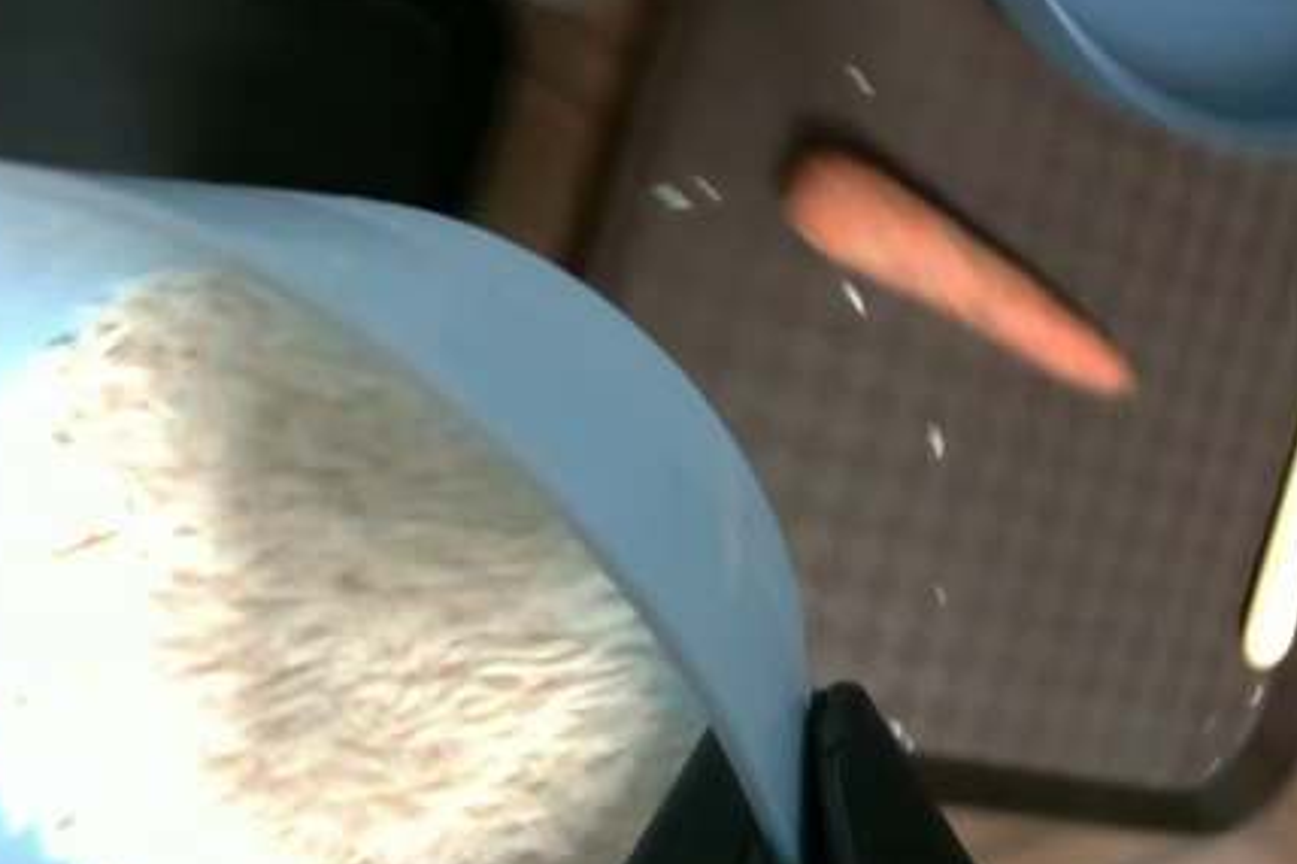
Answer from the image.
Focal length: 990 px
If the rice were in the middle of the frame, which direction, right or left, would the camera turn to put the carrot there instead?
a. left
b. right
Answer: b
After releasing the carrot, which way in the camera image should the wrist move to get to the rice, right or left?
a. left
b. right
Answer: a
If the image is split into two equal columns numbered 0 and 1 from the left, which holds the dark brown serving tray at <1025, 553>, column 1 or column 0?
a. column 1
b. column 0
Answer: a
